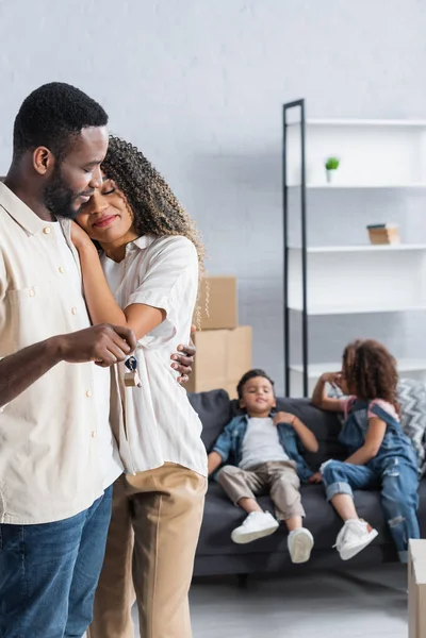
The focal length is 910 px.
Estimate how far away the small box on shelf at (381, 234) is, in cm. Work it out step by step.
Edge pixels: (368, 235), (399, 234)
Physical size ≈ 17.4 cm
Apparent size = √((399 − 368)² + (235 − 234)²) = 31 px
Depth = focal length × physical size / apparent size = 910 × 17.4 / 31 = 510.8 cm
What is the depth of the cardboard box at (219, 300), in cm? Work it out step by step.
Edge pixels: (215, 276), (215, 330)
Physical size ≈ 27.4 cm
Apparent size = 330 − 276 = 54 px
Depth = focal length × physical size / apparent size = 910 × 27.4 / 54 = 461.7 cm
